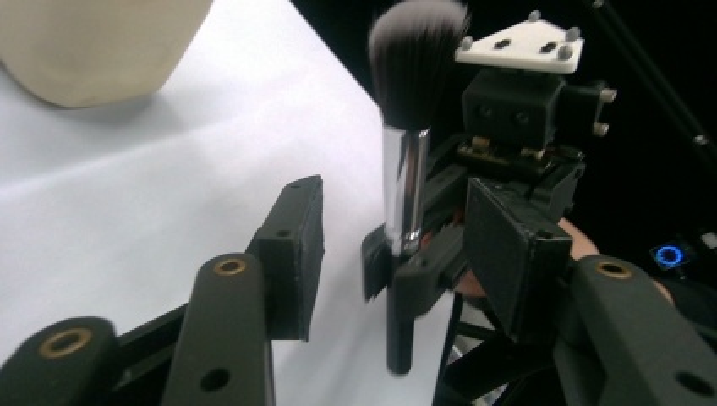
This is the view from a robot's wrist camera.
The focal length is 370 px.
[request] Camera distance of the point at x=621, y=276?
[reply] 0.065 meters
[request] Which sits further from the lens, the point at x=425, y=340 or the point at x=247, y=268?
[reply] the point at x=425, y=340
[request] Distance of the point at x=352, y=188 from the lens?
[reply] 0.350 meters
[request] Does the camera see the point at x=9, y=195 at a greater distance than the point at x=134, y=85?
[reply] no
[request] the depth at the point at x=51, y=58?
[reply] 0.167 meters
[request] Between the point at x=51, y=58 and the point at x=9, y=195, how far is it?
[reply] 0.065 meters
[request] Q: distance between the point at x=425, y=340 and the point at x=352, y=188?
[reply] 0.149 meters
